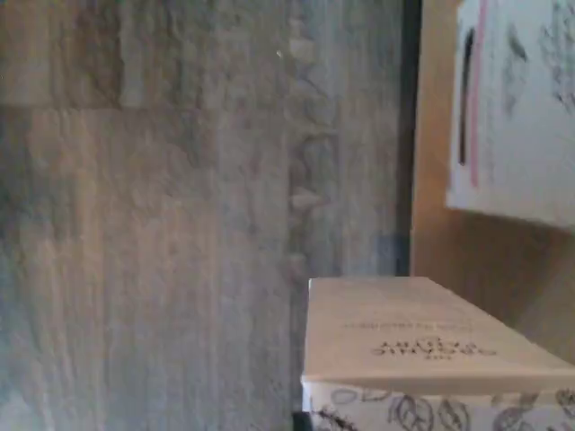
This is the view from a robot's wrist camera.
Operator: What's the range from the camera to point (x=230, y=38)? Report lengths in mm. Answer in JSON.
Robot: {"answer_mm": 404}
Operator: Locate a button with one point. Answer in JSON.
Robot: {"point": null}
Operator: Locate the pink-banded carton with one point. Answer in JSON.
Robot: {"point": [511, 109]}
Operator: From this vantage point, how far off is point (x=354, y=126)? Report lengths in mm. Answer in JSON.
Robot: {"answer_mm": 409}
